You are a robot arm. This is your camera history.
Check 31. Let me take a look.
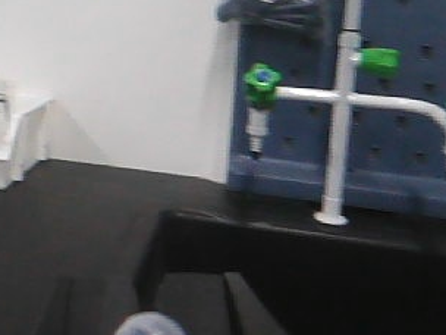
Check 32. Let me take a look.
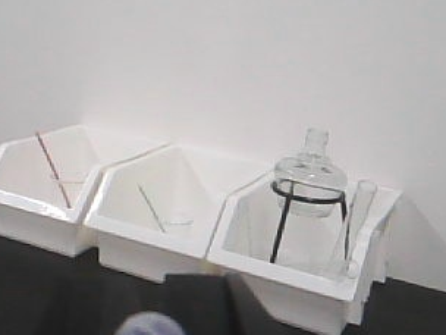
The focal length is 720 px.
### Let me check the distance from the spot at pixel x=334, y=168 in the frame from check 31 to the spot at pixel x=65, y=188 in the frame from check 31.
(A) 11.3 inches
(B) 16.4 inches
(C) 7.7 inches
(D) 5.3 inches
B

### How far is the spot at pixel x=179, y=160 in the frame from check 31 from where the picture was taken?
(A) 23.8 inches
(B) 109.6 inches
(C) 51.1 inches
C

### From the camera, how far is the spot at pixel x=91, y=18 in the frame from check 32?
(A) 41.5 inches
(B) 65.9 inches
A

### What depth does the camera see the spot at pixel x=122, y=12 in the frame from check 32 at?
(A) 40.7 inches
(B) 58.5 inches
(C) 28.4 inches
A

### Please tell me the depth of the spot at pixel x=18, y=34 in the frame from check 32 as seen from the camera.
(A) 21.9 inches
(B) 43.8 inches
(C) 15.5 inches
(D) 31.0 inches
B

